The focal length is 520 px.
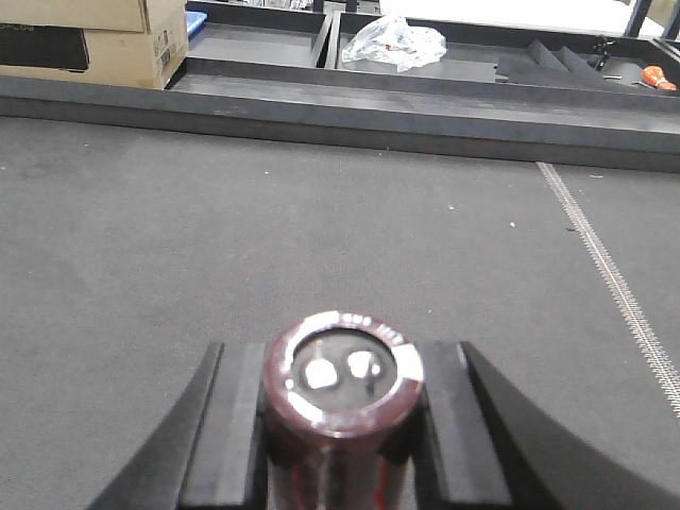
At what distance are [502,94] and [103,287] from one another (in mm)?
896

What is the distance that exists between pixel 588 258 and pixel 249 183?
51.4 centimetres

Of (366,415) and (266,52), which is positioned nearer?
(366,415)

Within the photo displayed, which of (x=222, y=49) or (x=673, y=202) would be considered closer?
(x=673, y=202)

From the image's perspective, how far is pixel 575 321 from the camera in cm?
63.5

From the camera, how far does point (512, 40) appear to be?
1.747 meters

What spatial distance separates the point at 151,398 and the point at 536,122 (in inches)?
29.13

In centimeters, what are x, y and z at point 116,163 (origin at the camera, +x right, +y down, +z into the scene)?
(-35.5, -12.4, 84.9)

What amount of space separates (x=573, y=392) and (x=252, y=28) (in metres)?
1.567

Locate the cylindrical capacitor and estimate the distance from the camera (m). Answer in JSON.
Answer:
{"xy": [342, 396], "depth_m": 0.092}

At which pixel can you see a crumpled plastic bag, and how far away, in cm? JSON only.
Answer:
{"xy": [398, 44], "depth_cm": 154.5}

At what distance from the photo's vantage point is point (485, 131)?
915 mm

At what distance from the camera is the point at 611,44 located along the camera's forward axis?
1.721 m

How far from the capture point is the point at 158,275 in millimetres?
653

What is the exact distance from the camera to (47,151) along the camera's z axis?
86.2 centimetres

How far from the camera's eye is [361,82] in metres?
1.154

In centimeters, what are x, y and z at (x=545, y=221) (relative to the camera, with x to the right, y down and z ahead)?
(31.9, -2.8, 80.0)

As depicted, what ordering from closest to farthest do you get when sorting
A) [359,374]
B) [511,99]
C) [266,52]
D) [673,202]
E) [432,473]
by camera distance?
[432,473]
[359,374]
[673,202]
[511,99]
[266,52]

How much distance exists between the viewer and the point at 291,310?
0.619 m
